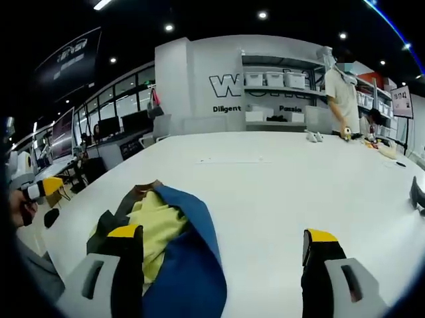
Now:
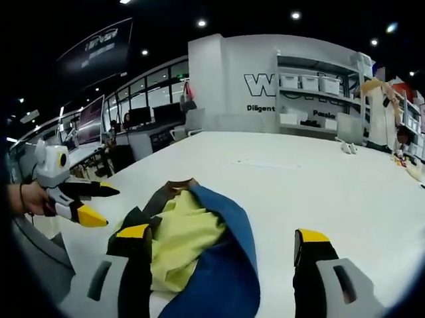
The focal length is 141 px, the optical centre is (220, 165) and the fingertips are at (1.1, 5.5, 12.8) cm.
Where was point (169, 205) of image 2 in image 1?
[137, 206]
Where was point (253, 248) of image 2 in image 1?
[214, 237]
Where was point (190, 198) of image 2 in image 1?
[154, 197]
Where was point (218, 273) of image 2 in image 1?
[184, 263]
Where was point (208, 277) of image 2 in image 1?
[175, 268]
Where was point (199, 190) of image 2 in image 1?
[162, 189]
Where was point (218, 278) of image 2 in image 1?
[184, 268]
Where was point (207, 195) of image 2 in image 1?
[169, 193]
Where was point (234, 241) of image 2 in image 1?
[194, 231]
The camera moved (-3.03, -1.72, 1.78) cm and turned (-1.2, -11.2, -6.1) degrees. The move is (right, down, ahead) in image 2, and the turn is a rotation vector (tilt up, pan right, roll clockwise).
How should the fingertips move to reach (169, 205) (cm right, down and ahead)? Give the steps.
Same point in image 1: (137, 206)
Lens distortion: too large to triangulate
Depth ≈ 28.0 cm
Right of the camera ≈ -10.9 cm
Down from the camera ≈ 8.5 cm
Offset = (right, down, depth) − fingertips = (-10.9, 8.5, 28.0) − (1.1, 5.5, 12.8) = (-12.0, 3.0, 15.2) cm
Between the fingers? no
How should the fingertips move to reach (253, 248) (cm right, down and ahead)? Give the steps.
Same point in image 1: (214, 237)
Lens distortion: too large to triangulate
Depth ≈ 17.4 cm
Right of the camera ≈ 4.7 cm
Down from the camera ≈ 12.0 cm
Offset = (right, down, depth) − fingertips = (4.7, 12.0, 17.4) − (1.1, 5.5, 12.8) = (3.6, 6.5, 4.6) cm
Between the fingers? no
